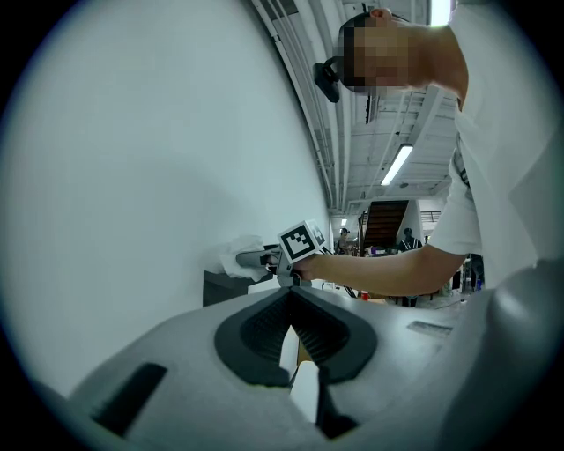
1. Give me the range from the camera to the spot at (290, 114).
Roughly 940 millimeters.
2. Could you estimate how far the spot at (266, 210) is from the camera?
Roughly 566 millimeters.
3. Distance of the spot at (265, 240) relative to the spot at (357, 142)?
Roughly 2361 millimeters.
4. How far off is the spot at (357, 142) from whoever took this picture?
Roughly 1861 millimeters.
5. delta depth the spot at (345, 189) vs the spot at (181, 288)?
Roughly 2545 millimeters.
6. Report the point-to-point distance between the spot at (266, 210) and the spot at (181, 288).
Roughly 419 millimeters.
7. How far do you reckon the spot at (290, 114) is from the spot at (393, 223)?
Roughly 4834 millimeters.
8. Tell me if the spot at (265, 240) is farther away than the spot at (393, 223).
No.
